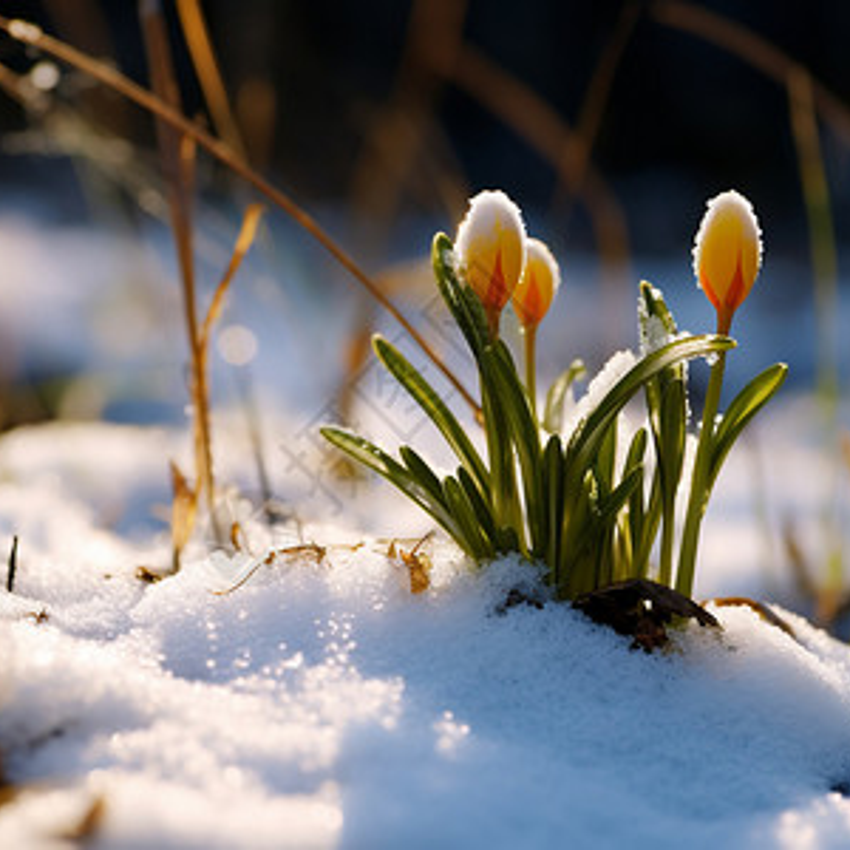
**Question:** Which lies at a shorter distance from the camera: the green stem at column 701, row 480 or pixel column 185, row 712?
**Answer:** pixel column 185, row 712

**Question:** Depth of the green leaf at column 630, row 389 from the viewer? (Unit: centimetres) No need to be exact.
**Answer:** 35 centimetres

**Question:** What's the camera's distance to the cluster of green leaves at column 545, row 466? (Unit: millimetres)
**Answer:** 359 millimetres

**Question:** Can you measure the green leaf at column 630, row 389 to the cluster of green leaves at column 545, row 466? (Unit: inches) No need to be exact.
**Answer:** 1 inch

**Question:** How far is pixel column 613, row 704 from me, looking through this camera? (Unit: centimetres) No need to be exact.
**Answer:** 34 centimetres

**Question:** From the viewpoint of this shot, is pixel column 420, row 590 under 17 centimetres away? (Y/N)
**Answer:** N

